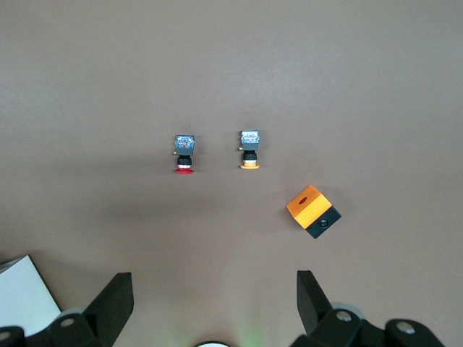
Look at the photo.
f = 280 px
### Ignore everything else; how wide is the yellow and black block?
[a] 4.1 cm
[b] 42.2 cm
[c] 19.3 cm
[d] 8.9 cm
[d]

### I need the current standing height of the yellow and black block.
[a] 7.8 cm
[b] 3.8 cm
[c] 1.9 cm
[a]

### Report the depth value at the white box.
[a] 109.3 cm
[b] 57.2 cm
[b]

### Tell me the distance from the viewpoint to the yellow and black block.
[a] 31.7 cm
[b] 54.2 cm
[b]

